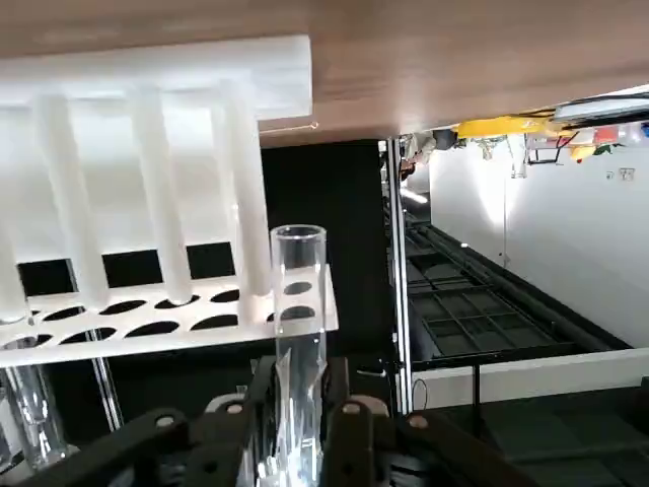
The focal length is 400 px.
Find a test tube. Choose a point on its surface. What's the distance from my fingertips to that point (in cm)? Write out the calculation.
Where the fingertips would meet: pixel (305, 376), depth ≈ 15.6 cm
Test tube: pixel (298, 246), depth ≈ 12.6 cm
Forward = object depth - fingertip depth = 12.6 - 15.6 = -3.0 cm
Right of the fingertips ≈ -0.1 cm
Down from the fingertips ≈ -5.2 cm
Distance = sqrt(forward^2 + right^2 + down^2) = sqrt((-3.0)^2 + (-0.1)^2 + (-5.2)^2) = 6.0 cm
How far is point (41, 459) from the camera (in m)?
0.830
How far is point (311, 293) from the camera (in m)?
0.130
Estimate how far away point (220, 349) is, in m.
1.509
